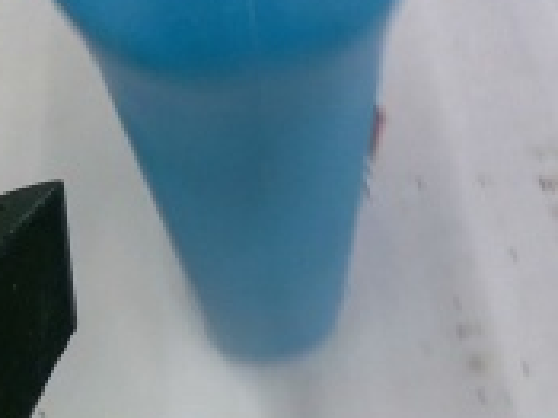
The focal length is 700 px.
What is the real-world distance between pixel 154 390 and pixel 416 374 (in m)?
0.08

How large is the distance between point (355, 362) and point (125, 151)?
0.11 m

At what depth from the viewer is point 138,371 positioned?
217mm

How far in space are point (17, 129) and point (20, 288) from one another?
183mm

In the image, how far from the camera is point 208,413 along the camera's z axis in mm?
212

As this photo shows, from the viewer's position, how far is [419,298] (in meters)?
0.23

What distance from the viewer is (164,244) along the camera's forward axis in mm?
233

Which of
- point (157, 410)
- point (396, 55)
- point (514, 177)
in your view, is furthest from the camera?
point (396, 55)

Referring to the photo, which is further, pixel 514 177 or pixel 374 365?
pixel 514 177

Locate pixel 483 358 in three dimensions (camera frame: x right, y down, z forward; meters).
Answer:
(0.063, 0.046, 0.218)

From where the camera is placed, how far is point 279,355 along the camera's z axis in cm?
20.9

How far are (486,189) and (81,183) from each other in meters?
0.14

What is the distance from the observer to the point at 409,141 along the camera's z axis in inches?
9.79

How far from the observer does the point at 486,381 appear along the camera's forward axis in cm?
21.5

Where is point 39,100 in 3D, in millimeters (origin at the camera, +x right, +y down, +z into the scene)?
(-89, -41, 256)

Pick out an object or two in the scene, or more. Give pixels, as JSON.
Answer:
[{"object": "bottle", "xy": [234, 39]}]

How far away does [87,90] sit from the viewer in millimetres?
258

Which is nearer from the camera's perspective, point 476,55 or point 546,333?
point 546,333
